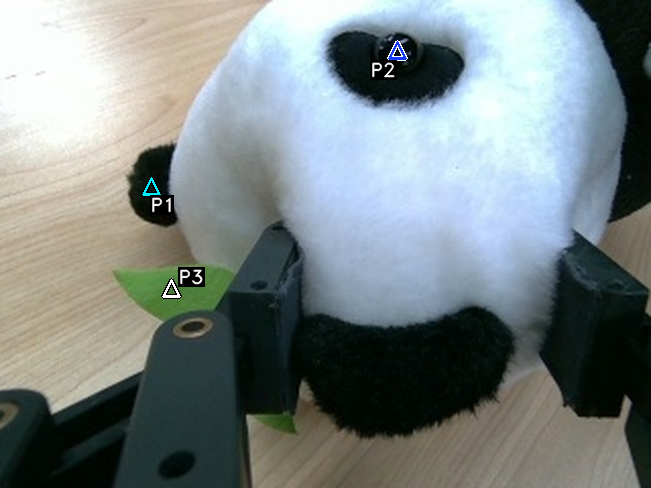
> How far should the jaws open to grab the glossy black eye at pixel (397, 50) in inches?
~0.4 in
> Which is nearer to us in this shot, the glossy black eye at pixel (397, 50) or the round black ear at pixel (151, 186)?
the glossy black eye
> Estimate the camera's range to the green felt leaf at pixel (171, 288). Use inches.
~4.9 in
